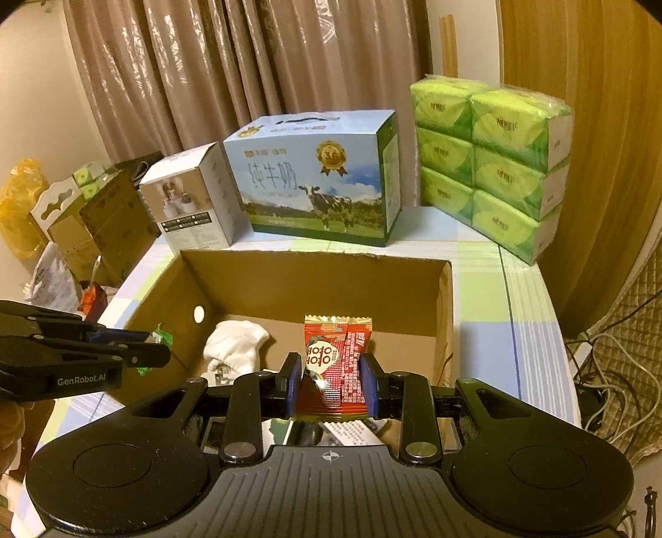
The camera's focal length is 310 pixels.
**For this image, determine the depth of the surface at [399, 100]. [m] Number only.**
1.146

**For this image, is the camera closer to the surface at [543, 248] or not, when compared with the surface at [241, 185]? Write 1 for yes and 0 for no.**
1

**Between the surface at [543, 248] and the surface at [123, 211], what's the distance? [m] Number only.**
1.476

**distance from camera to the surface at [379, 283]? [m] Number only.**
0.332

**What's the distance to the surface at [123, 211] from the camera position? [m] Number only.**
1.116

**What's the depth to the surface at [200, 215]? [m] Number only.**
0.535

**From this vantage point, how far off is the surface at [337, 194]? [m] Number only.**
0.475

